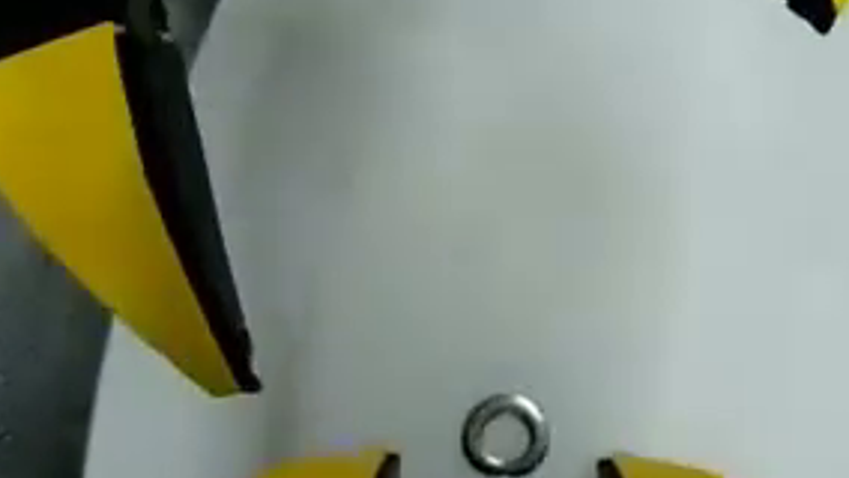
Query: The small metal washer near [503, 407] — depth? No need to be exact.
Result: About 13 centimeters
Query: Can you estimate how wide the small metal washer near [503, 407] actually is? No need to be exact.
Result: About 2 centimeters
